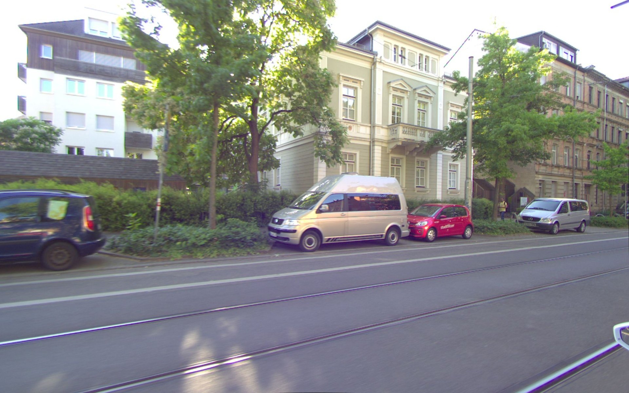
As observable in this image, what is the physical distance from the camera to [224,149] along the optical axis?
63.1ft

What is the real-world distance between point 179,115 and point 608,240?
55.6 ft

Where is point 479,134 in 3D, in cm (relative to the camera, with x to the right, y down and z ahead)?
(922, -352, 1828)

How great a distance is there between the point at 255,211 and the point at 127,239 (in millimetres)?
6383

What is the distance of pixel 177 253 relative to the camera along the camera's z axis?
326 inches

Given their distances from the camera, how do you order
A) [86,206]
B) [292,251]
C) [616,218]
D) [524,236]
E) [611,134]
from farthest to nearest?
[611,134] > [616,218] > [524,236] > [292,251] > [86,206]

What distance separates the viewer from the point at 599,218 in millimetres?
23392

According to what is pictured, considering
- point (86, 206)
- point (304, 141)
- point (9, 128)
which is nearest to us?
point (86, 206)

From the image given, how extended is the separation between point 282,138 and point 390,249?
13.8 meters

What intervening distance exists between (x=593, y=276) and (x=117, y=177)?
1526cm

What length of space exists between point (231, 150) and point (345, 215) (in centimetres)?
1146

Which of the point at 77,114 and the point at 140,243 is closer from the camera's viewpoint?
the point at 140,243

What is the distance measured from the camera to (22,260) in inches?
285

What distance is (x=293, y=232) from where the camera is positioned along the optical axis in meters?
9.62

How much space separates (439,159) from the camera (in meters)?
22.9

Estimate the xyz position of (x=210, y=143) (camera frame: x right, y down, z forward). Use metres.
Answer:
(-3.13, -1.55, 9.45)

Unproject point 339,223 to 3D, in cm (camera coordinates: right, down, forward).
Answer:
(72, 77, 1037)

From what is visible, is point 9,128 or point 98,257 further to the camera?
point 9,128

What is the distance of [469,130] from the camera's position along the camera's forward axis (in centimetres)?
1898

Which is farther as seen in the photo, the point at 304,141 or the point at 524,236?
the point at 304,141

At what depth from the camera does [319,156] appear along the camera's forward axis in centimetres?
1534

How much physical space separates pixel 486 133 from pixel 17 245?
55.7 ft

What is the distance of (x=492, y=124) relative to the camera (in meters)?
15.8
